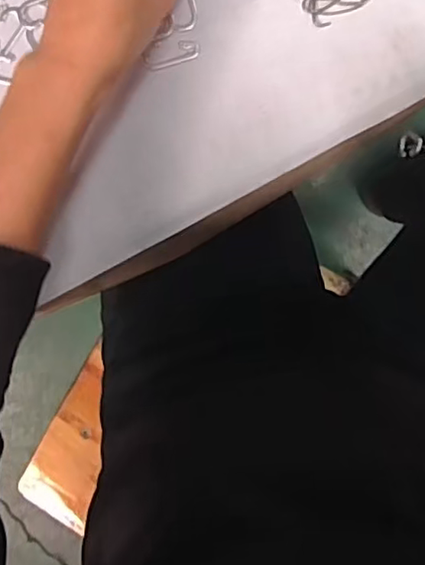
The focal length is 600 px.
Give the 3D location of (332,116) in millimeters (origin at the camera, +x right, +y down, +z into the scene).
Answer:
(71, -101, 353)

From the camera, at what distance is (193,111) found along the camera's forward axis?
35.9cm

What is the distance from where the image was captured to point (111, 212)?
1.209 feet

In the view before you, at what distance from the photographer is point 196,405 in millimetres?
398

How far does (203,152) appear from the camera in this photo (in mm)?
363

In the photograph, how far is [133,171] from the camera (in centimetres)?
36.3

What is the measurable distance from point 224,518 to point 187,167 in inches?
7.73

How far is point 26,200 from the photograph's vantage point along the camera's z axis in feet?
0.927

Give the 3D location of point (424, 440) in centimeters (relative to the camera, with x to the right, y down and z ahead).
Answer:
(10.8, 7.7, 34.6)

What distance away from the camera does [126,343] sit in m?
0.454

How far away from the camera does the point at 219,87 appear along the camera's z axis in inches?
14.02

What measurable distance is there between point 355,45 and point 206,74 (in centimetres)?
9.0

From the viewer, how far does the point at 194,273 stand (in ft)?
1.406

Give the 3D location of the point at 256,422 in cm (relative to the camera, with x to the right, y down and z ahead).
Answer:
(2.4, 8.0, 39.1)
